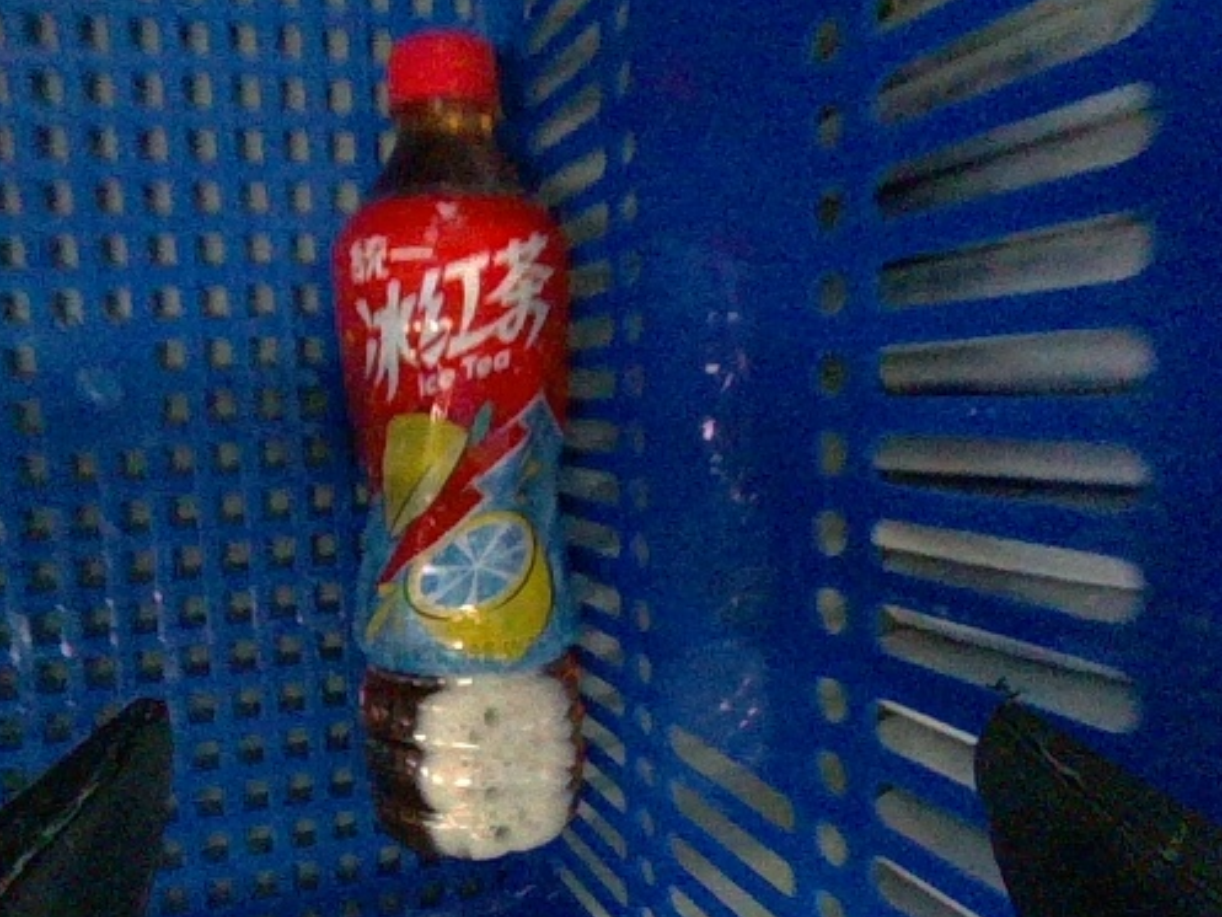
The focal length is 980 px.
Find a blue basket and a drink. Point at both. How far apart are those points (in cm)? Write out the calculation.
Blue basket: pixel (908, 188), depth ≈ 16.0 cm
Drink: pixel (448, 259), depth ≈ 24.3 cm
Gap in the image plane ≈ 7.9 cm
Depth gap = 24.3 - 16.0 = 8.3 cm
Total distance = sqrt(gap in the image plane^2 + depth gap^2) = sqrt(7.9^2 + 8.3^2) = 11.5 cm
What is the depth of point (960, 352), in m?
0.153
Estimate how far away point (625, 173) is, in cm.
24.3
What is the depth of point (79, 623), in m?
0.286
